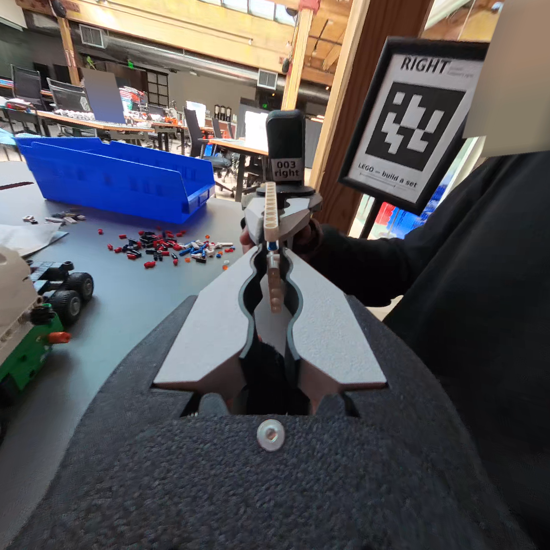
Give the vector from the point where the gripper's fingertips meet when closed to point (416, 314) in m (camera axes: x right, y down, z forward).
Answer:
(0.174, 0.063, 0.132)

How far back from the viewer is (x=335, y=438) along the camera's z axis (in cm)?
4.9

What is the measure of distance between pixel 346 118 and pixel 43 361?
84.7cm

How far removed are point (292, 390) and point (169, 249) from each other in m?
0.297

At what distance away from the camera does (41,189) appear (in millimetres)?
435

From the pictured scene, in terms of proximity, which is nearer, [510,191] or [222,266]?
[510,191]

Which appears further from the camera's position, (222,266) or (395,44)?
(395,44)

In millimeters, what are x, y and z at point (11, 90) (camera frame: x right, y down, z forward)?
(-4309, -3017, 3771)

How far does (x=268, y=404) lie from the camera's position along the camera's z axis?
7.00 inches

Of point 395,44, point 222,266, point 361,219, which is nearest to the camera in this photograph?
point 222,266

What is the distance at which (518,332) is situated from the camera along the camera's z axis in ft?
0.591

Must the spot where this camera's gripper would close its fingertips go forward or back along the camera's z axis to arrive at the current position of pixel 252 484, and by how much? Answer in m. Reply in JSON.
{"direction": "back", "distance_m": 0.110}

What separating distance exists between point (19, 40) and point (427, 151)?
875.1cm

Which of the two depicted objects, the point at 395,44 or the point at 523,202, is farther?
the point at 395,44

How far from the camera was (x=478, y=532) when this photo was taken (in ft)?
0.126

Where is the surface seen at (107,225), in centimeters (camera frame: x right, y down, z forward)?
(-29.4, -8.7, 40.5)

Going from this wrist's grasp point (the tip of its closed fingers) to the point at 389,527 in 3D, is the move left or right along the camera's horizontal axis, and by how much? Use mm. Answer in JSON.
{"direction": "right", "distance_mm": 19}

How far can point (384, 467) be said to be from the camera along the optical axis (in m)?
0.045

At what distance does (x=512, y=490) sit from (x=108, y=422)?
0.781 ft

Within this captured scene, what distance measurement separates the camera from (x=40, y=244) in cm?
31.7

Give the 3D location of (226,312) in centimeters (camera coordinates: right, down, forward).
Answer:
(-1.8, 1.4, 8.7)

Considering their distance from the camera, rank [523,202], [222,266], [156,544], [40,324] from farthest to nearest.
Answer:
1. [222,266]
2. [523,202]
3. [40,324]
4. [156,544]

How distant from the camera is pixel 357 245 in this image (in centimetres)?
38.9

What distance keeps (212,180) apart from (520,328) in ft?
2.028

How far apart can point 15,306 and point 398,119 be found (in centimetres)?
70.5

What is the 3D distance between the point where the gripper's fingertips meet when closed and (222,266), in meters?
0.224

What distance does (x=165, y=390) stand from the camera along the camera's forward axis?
0.205ft
